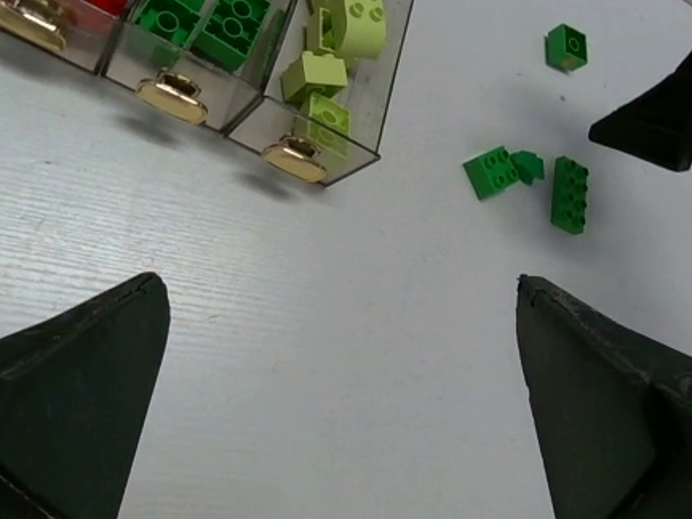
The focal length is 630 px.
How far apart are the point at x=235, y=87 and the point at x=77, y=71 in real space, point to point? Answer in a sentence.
The vector from the point at x=235, y=87 to the point at x=77, y=71 has a length of 98 mm.

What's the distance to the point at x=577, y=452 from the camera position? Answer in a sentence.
Seen from the camera, the point at x=577, y=452 lies at a depth of 106 mm.

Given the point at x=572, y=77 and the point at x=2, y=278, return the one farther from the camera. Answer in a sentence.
Seen from the camera, of the point at x=572, y=77 and the point at x=2, y=278 the further one is the point at x=572, y=77.

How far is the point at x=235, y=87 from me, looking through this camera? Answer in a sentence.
Relative to the camera, the point at x=235, y=87 sits at a depth of 334 mm.

